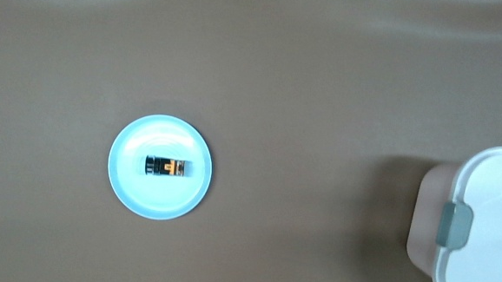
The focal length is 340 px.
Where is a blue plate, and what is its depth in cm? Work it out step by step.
Pixel: (158, 197)
Endpoints: (160, 114), (160, 219)
Apparent size = 219 - 114 = 105 px
Physical size: about 18.4 cm
Depth = focal length * physical size / apparent size = 340 * 18.4 / 105 = 59.6 cm
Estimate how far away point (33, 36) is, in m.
0.589
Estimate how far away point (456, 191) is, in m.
0.462
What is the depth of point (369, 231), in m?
0.617
